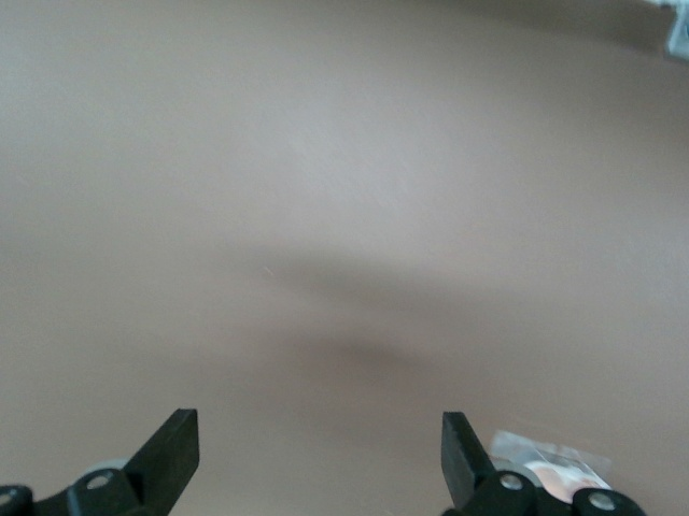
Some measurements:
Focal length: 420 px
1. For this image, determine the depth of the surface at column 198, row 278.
about 17.7 in
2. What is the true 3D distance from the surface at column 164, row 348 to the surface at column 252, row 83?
about 11.8 in
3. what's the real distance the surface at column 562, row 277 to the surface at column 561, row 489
about 8.6 in
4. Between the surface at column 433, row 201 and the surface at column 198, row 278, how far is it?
about 10.3 in
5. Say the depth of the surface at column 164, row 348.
about 18.2 in
